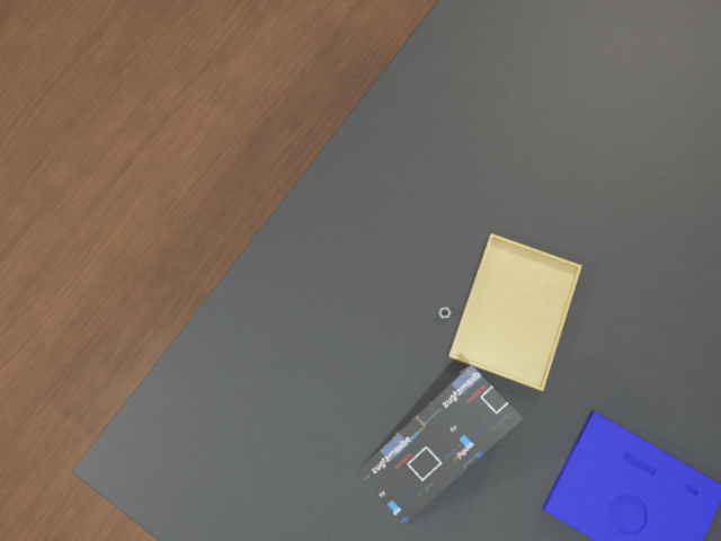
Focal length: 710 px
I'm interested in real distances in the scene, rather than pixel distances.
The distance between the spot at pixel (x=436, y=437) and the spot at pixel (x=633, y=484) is 9 inches.
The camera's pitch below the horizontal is 77°.
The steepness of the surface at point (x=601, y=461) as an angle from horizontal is 0°.
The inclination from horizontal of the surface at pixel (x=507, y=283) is 0°.
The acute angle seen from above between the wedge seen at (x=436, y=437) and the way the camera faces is 46°.
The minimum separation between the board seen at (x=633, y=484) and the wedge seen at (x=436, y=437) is 3 inches.
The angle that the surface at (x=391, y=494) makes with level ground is 23°.
